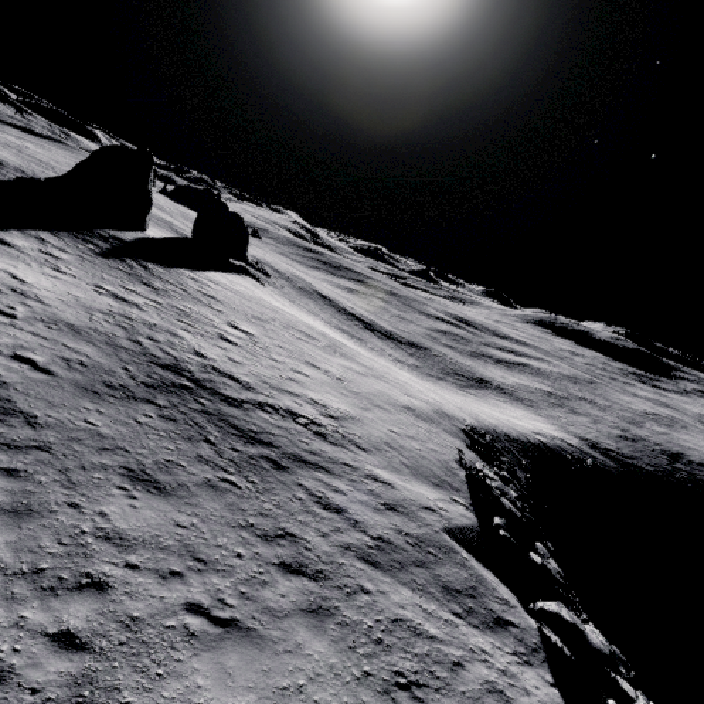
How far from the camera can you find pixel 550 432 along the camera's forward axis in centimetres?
5802

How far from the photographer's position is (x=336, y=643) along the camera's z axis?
8086mm

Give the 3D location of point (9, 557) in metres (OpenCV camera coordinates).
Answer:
(-5.65, 3.42, 7.40)

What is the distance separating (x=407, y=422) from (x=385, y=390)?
5034 millimetres

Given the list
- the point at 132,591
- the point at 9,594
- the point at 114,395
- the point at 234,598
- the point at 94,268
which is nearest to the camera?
the point at 9,594

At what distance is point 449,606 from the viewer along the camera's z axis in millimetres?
10480

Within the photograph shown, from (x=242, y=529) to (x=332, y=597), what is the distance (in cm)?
253

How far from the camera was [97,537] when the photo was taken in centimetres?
843

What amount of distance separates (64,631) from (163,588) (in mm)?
1606

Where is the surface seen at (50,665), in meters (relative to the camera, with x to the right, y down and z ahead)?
(-4.20, 4.38, 6.11)

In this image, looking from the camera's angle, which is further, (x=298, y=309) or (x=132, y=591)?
(x=298, y=309)

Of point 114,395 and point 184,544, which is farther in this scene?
point 114,395

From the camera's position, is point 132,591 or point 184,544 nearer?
point 132,591

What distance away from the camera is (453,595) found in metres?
10.9

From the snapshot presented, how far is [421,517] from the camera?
13647 mm

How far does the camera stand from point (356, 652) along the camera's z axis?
8064 millimetres

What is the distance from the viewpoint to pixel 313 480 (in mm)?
13335

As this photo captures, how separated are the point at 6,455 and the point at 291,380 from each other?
12102 mm

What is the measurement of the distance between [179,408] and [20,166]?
1544 inches

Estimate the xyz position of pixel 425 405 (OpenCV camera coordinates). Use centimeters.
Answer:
(486, 365, 2942)

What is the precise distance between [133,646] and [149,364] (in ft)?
35.9

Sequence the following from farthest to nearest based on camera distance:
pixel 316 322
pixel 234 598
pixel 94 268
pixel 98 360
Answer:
pixel 316 322, pixel 94 268, pixel 98 360, pixel 234 598

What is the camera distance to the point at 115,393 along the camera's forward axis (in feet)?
44.3
